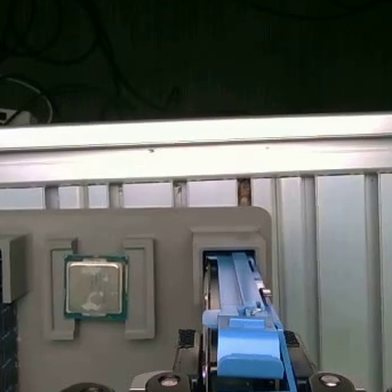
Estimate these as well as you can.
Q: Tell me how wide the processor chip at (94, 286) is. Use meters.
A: 0.036 m
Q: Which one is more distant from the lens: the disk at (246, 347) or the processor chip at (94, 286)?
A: The processor chip
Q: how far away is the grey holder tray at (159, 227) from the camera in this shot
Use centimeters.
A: 27.3 cm
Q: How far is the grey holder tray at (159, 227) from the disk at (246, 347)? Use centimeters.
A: 15.5 cm
